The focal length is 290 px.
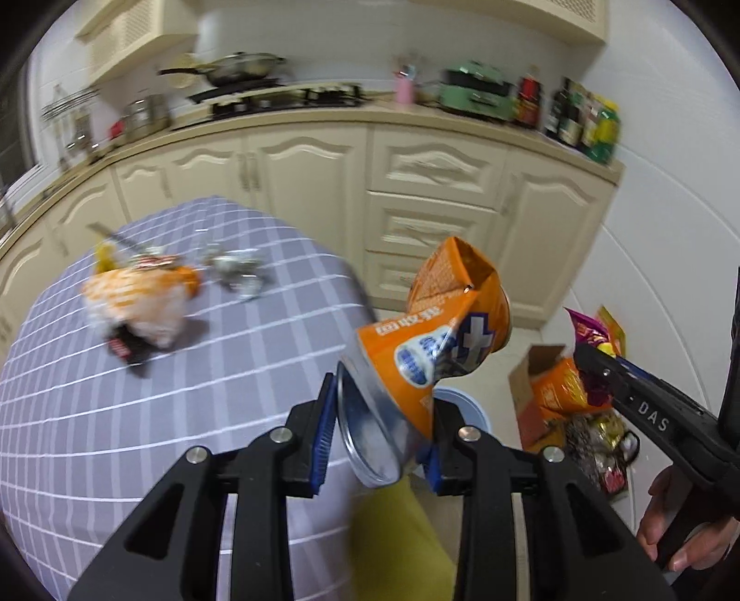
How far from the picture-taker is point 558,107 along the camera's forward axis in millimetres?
643

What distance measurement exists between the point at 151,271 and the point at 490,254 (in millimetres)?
960

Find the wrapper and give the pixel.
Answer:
[592,333]

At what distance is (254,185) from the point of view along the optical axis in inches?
33.14

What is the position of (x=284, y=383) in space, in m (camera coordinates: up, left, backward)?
(-0.049, 0.058, -0.177)

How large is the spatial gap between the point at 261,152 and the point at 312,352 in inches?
32.67

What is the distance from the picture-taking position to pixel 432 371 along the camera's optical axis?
0.269 ft

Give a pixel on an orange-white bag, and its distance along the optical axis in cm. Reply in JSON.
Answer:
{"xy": [144, 300], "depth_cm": 15.8}

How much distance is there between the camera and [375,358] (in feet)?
0.277

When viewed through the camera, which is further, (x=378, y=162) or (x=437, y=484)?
(x=378, y=162)

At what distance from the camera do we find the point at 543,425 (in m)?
0.667

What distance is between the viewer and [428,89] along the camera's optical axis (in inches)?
36.39

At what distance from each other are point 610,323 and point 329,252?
83.6 cm

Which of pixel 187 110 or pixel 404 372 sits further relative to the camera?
pixel 187 110

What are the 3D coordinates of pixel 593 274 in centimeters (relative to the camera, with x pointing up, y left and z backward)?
(12.3, -78.2, -78.3)

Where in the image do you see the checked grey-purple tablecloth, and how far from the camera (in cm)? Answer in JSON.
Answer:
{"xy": [138, 415], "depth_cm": 14.5}

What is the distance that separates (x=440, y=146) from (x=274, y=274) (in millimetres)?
669

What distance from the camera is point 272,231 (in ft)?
1.011

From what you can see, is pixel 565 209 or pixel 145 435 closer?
pixel 145 435

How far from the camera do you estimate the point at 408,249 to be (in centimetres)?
96.2
